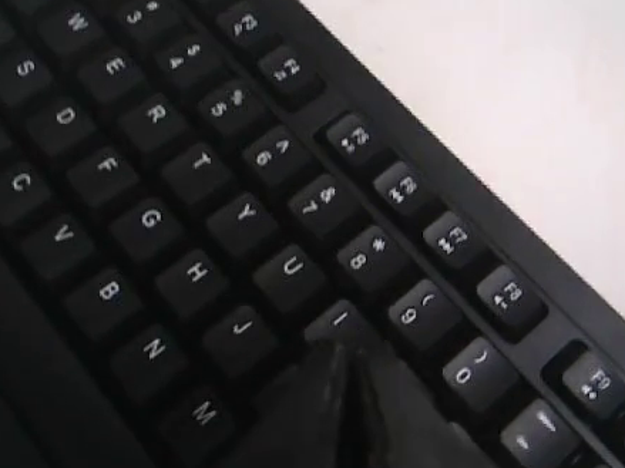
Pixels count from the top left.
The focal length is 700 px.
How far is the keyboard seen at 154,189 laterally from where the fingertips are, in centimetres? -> 4.8 left
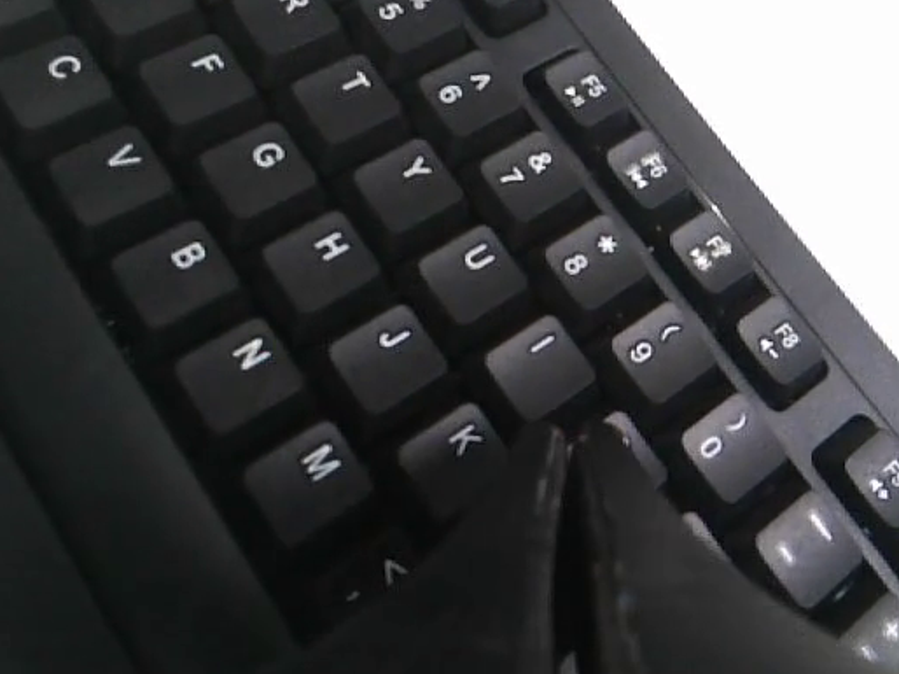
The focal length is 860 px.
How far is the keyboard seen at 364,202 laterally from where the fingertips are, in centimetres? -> 3.2 left
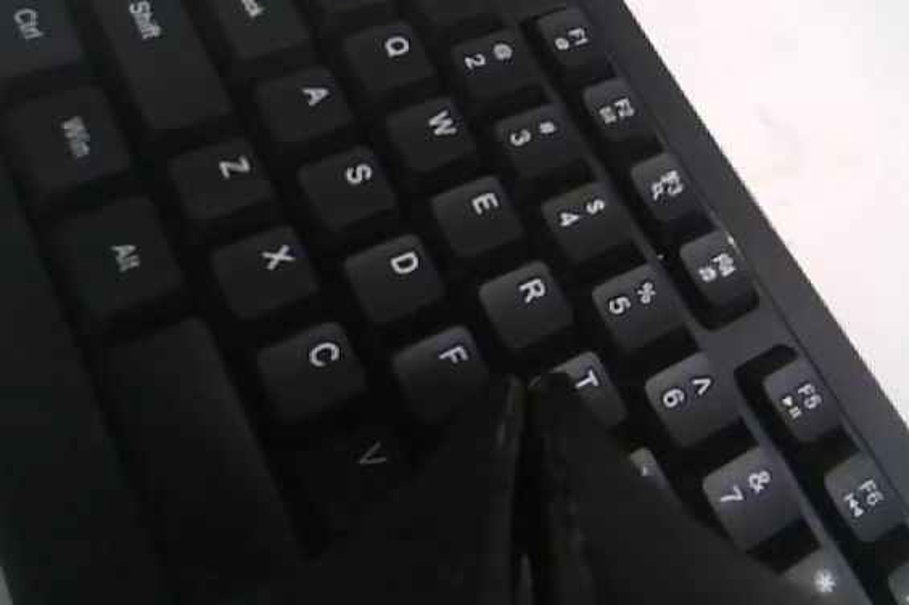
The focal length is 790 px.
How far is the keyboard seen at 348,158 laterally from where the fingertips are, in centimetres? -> 3.1 left
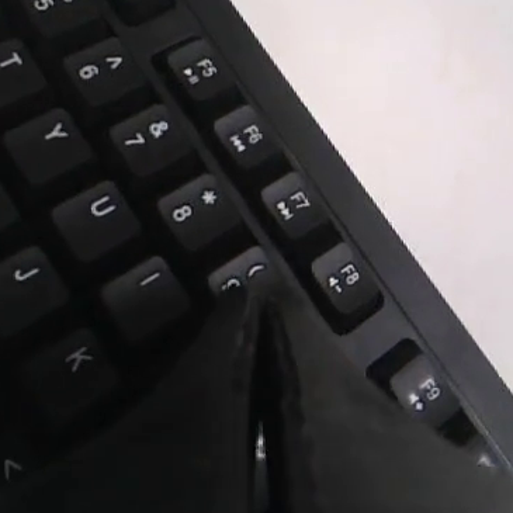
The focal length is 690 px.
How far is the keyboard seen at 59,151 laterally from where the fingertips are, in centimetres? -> 4.1 left
